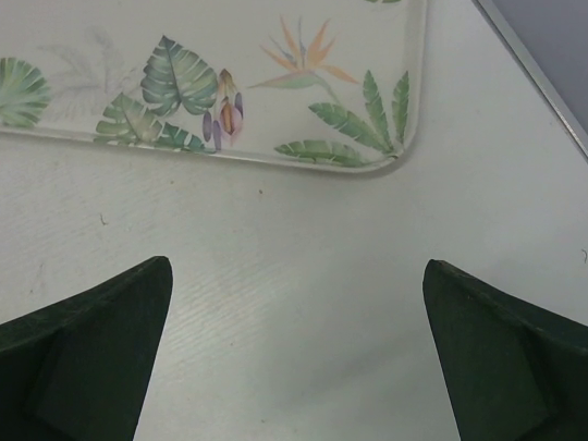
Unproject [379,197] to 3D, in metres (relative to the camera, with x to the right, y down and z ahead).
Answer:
(0.058, -0.016, 0.291)

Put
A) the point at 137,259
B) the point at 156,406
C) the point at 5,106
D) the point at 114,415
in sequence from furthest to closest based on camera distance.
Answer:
the point at 5,106 > the point at 137,259 > the point at 156,406 > the point at 114,415

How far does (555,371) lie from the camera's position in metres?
0.07

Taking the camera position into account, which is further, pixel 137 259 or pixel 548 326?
pixel 137 259

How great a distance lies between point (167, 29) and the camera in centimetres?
32.3

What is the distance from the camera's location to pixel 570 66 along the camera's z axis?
0.32 m

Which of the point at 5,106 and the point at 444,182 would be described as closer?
the point at 444,182

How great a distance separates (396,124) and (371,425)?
0.649ft

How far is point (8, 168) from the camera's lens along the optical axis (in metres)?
0.31

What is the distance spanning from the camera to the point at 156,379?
0.27 m

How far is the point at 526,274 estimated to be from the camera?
276 mm

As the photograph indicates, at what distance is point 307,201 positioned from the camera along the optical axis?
0.29 m

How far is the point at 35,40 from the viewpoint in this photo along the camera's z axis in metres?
0.33

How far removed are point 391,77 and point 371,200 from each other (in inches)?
3.67

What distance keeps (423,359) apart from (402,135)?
0.492ft

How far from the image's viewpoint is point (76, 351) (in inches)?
3.48

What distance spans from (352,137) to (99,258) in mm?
190

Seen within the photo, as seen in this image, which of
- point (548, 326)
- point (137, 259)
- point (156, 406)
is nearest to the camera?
point (548, 326)

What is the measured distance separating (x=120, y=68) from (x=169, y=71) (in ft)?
0.12

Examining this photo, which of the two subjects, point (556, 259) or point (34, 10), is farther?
point (34, 10)

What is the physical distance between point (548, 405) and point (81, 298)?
10.2 centimetres

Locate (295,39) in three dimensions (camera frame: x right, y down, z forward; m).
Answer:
(0.001, -0.135, 0.317)

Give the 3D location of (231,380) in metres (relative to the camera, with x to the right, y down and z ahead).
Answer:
(-0.039, 0.099, 0.268)
